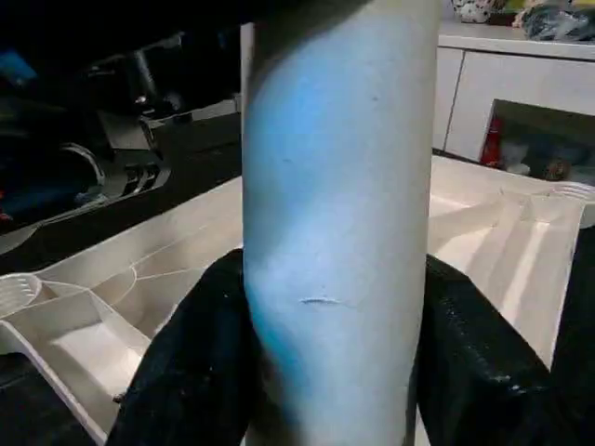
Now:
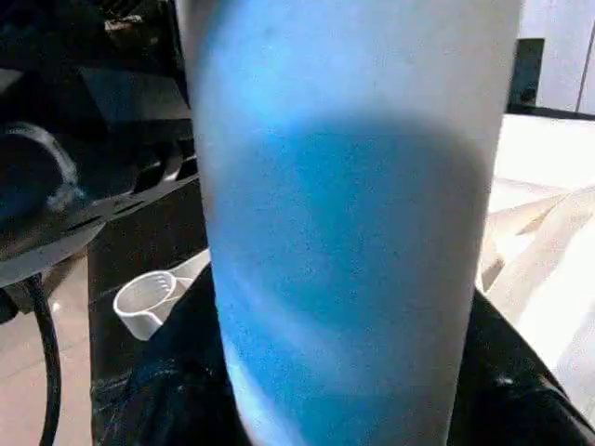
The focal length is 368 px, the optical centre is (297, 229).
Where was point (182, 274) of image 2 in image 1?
[51, 276]
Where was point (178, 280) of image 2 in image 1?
[43, 283]
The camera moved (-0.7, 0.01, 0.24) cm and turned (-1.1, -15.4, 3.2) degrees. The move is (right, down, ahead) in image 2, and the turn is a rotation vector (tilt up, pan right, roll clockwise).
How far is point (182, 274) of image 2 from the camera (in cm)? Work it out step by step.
Same point in image 1: (51, 276)
Lens distortion: small
Without the rotation = (51, 276) rotated by (1.1, 15.4, -3.2) degrees = (178, 273)
Shift in x = 178 - 182 = -4 px, too small to triangulate
Depth ≈ 39.2 cm
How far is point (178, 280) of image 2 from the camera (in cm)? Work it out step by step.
Same point in image 1: (43, 283)
Lens distortion: small
Without the rotation = (43, 283) rotated by (1.1, 15.4, -3.2) degrees = (172, 279)
Shift in x = 172 - 178 = -6 px, too small to triangulate
Depth ≈ 37.7 cm
